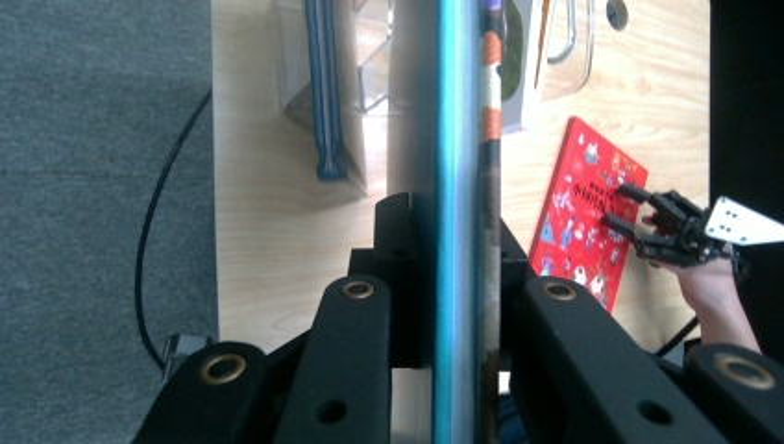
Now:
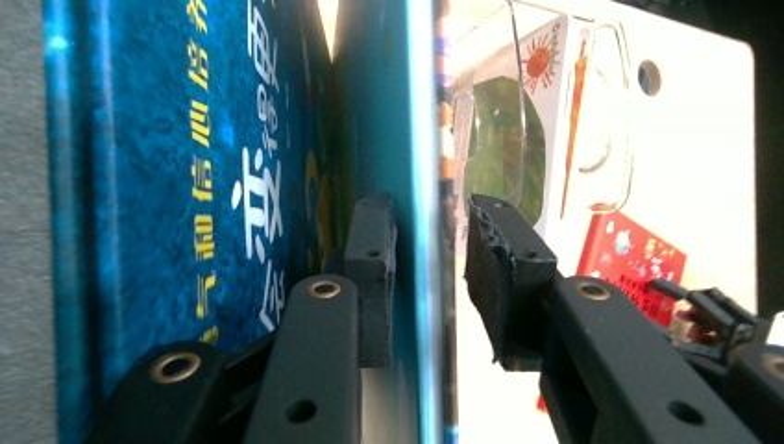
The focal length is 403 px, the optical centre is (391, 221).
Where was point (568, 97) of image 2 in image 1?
out of view
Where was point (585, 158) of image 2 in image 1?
[555, 50]
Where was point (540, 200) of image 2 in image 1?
[518, 73]
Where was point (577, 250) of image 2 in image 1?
[553, 158]
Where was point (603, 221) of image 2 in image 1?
[575, 132]
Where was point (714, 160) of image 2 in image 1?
[674, 91]
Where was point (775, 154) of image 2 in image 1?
[737, 109]
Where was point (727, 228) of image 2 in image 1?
[685, 153]
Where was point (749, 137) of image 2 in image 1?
[705, 74]
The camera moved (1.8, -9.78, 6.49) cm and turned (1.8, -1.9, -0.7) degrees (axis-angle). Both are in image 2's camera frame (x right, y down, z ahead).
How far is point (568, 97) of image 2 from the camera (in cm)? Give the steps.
Same point in image 1: out of view, so can't triangulate
Depth ≈ 27.5 cm
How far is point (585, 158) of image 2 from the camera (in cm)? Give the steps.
Same point in image 1: (555, 50)
Lens distortion: small
Corrected for the turn = (555, 50) rotated by (-1.8, 1.9, 0.7) degrees = (571, 65)
Shift in y = 65 - 158 = -93 px
Pixels from centre = 65 - 221 = -156 px
Depth = (focal length × move down - pixels from centre × move ahead) / shift = (403 × (-9.78) - (-156) × 6.49) / (-93) = (-3941.34 - (-1012.44)) / (-93) = -2928.9 / (-93) = 31.5 cm
